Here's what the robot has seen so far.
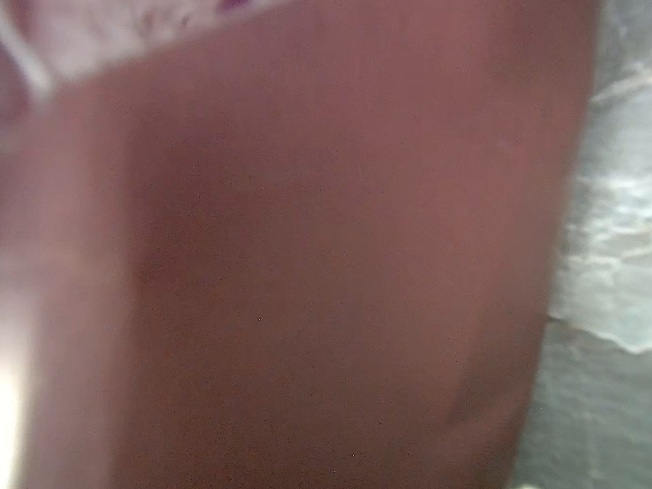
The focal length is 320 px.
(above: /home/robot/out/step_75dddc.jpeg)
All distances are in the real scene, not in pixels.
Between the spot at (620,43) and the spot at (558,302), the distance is 0.048 metres.
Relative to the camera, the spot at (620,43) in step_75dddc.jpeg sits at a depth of 0.055 metres.
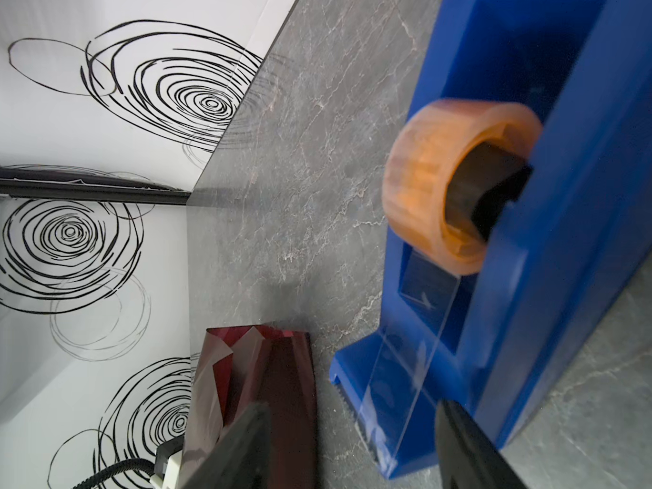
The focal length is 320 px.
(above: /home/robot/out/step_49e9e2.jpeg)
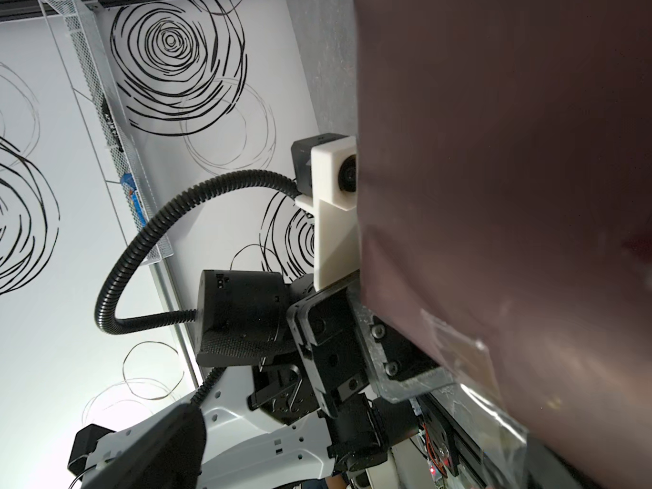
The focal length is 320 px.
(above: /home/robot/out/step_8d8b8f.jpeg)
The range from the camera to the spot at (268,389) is 0.285 metres.
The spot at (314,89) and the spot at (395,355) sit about 0.549 metres from each other.
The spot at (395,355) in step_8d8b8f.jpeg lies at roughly 0.169 metres from the camera.
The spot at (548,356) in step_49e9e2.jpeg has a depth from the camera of 0.095 metres.
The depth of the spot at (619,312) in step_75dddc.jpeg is 0.052 metres.
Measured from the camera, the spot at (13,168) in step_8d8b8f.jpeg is 0.652 metres away.
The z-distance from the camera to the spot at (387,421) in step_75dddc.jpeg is 0.062 metres.
